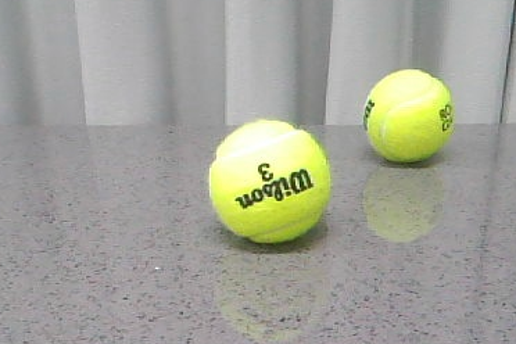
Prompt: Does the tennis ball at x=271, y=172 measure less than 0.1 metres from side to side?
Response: Yep.

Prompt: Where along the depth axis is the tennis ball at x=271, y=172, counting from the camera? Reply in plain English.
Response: Depth: 0.353 metres.

